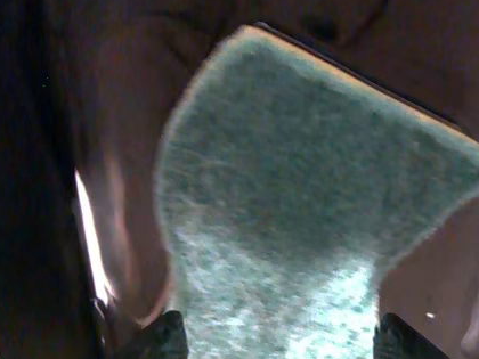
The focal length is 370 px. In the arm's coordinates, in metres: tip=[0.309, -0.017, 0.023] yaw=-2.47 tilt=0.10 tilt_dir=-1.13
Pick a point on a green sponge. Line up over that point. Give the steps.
Green sponge: at (315, 174)
Going straight down, the gripper lands at: (275, 270)
Gap right in the image ≈ 0.012 m
Gap up in the image ≈ 0.034 m
Image right, in the arm's axes = (cos(yaw), sin(yaw)) = (cos(-2.47), sin(-2.47)) = (-0.783, -0.622)
Image up, in the arm's axes = (-sin(yaw), cos(yaw)) = (0.622, -0.783)
Move = gap right · image right + gap up · image up = 0.012 · (-0.783, -0.622) + 0.034 · (0.622, -0.783) = (0.012, -0.034) m
Goal = tip + move = (0.309, -0.017) + (0.012, -0.034) = (0.321, -0.051) m
Length of the move = √(0.012² + (-0.034)²) = 0.036 m
Lined up before moving (within 0.02 m)? 0.036 ≥ 0.02, so no
